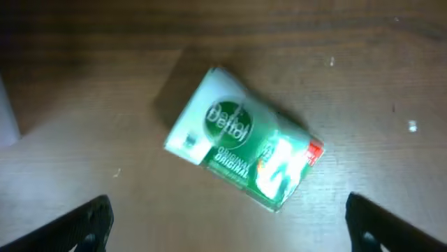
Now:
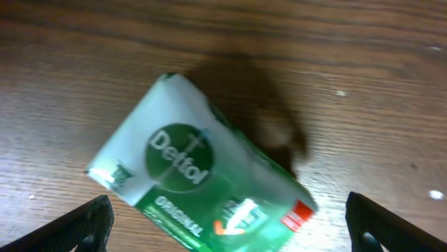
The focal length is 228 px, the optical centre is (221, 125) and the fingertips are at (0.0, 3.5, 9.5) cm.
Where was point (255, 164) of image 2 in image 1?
[279, 121]
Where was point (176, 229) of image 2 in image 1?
[230, 175]
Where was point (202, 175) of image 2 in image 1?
[243, 134]
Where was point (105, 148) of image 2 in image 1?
[175, 126]
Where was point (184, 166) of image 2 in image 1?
[231, 130]
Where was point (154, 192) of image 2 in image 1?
[212, 152]
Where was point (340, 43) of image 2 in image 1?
[326, 27]
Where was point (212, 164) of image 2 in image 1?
[250, 126]
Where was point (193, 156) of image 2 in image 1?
[236, 122]
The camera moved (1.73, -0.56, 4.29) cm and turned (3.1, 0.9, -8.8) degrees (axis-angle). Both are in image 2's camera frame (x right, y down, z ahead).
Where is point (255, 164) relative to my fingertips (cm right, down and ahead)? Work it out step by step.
In image 1: (279, 121)
Lens distortion: small
Corrected for the turn = (279, 121) rotated by (-3.1, -0.9, 8.8) degrees = (274, 142)
Parallax in y = 142 - 164 = -22 px
Pixels from centre = 142 - 125 = 17 px
Depth = (focal length * move down - pixels from centre * move ahead) / parallax = (228 * (-0.56) - 17 * 4.29) / (-22) = (-127.68 - 72.93) / (-22) = -200.61 / (-22) = 9.1 cm
Right of the camera = (x - centre x) * depth / focal length = (255 - 221) * 9.1 / 228 = 1.4 cm
Down from the camera = (y - centre y) * depth / focal length = (164 - 125) * 9.1 / 228 = 1.6 cm
From the fingertips = (right, down, depth) - fingertips = (1.4, 1.6, 9.1) - (0.0, 3.5, 9.5) = (1.4, -1.9, -0.4) cm
If I closed now, would that point be between the fingertips? no
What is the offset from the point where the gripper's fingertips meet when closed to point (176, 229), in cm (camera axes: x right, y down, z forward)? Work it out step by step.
In image 1: (230, 175)
Lens distortion: small
Corrected for the turn = (230, 175) rotated by (-3.1, -0.9, 8.8) degrees = (218, 189)
Parallax in x = 218 - 176 = 42 px
Pixels from centre = 218 - 221 = -3 px
Depth = (focal length * move right - pixels from centre * move ahead) / parallax = (228 * 1.73 - (-3) * 4.29) / 42 = (394.44 - (-12.87)) / 42 = 407.31 / 42 = 9.7 cm
Right of the camera = (x - centre x) * depth / focal length = (176 - 221) * 9.7 / 228 = -1.9 cm
Down from the camera = (y - centre y) * depth / focal length = (229 - 125) * 9.7 / 228 = 4.4 cm
From the fingertips = (right, down, depth) - fingertips = (-1.9, 4.4, 9.7) - (0.0, 3.5, 9.5) = (-1.9, 0.9, 0.2) cm
If I closed now, would that point be between the fingertips? yes
